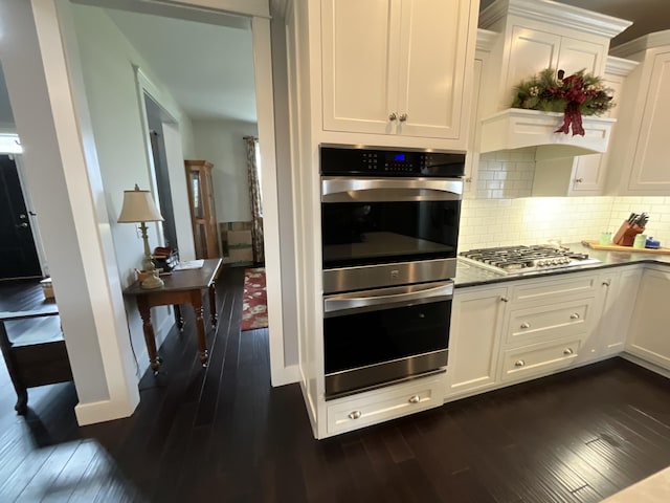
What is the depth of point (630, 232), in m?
2.484
